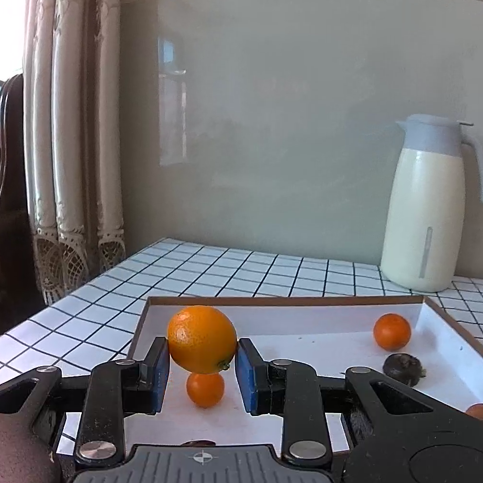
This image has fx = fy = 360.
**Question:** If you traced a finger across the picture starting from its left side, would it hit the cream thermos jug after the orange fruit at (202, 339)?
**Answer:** Yes.

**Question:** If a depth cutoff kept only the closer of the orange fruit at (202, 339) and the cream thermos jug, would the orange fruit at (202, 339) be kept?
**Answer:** Yes.

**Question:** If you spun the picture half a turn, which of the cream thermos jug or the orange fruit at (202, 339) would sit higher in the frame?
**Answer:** The orange fruit.

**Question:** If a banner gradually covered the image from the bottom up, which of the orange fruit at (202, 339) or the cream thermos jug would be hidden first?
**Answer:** The orange fruit.

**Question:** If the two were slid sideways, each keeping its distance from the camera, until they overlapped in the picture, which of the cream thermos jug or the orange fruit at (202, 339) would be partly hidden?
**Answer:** The cream thermos jug.

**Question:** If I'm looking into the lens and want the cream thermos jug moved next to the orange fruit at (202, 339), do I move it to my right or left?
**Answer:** Right.

